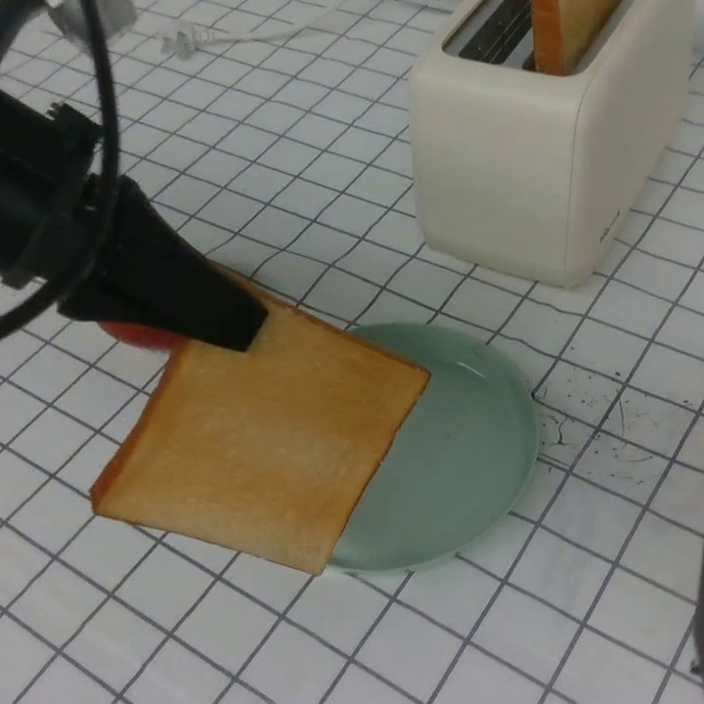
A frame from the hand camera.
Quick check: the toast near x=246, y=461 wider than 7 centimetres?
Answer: yes
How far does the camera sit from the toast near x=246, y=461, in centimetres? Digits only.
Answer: 41.0
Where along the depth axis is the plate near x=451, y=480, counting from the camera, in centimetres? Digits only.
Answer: 53.2
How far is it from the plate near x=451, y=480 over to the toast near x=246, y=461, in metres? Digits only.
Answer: 0.160
